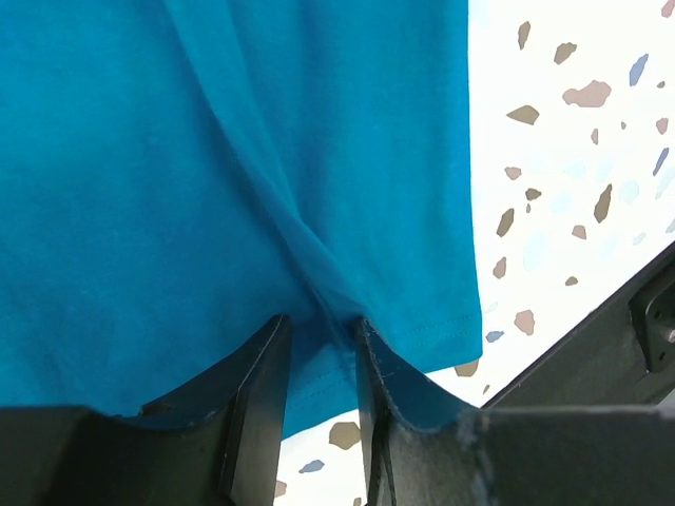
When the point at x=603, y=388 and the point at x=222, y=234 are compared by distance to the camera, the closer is the point at x=222, y=234.
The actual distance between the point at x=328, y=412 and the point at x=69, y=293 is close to 10.8 cm.
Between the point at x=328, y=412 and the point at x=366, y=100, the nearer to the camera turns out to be the point at x=366, y=100.
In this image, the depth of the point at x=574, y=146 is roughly 19.3 cm.
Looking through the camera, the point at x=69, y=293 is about 12.1 cm away.
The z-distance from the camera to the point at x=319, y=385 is 16.9 cm.
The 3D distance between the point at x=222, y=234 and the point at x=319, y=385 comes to 7.5 cm.
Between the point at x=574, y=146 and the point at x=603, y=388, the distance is 17.1 cm.
